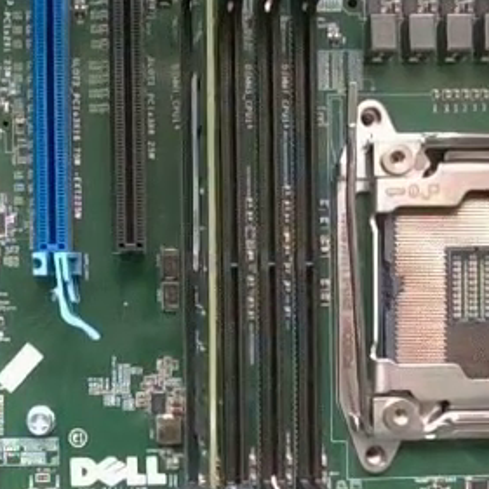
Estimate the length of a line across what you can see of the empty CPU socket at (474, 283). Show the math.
Actual span: about 8.3 cm
Opposite edges: (472, 132), (477, 437)
Span in the image = sqrt((477 - 472)^2 + (437 - 132)^2) = 305 px
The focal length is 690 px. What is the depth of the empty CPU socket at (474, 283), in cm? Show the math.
Depth = focal length * actual span / span in the image = 690 * 8.3 / 305 = 18.8 cm
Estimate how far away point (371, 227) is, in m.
0.186
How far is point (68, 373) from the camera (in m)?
0.188
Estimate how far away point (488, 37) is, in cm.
18.3
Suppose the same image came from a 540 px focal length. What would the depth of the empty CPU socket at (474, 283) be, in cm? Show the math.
Depth = focal length * actual span / span in the image = 540 * 8.3 / 305 = 14.7 cm
